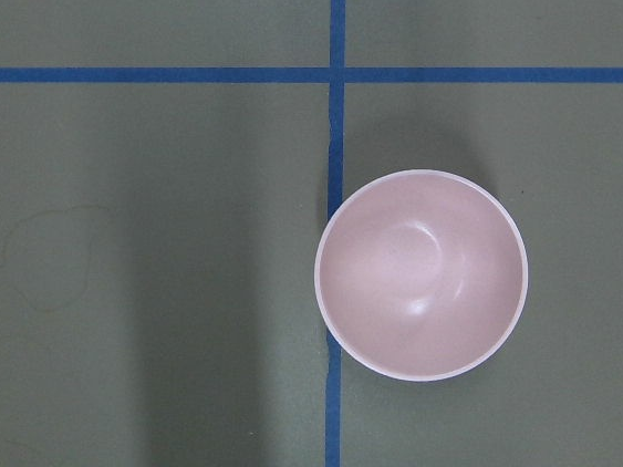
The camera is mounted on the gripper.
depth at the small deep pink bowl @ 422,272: 0.346 metres.
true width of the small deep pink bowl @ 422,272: 0.125 metres.
